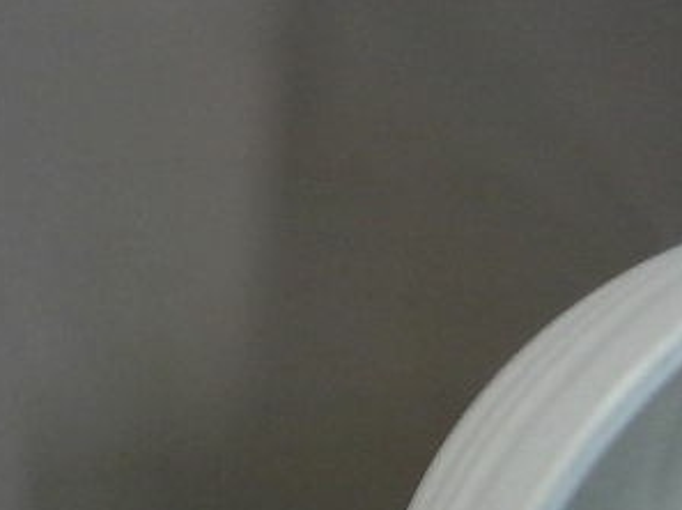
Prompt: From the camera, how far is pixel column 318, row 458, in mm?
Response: 186 millimetres

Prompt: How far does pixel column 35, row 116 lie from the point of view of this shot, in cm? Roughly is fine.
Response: 17 centimetres

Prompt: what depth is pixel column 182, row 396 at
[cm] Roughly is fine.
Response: 18 centimetres

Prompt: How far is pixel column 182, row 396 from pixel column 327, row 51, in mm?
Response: 62 millimetres

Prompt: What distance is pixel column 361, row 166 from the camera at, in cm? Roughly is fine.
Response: 18 centimetres

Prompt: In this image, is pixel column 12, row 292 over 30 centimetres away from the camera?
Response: No

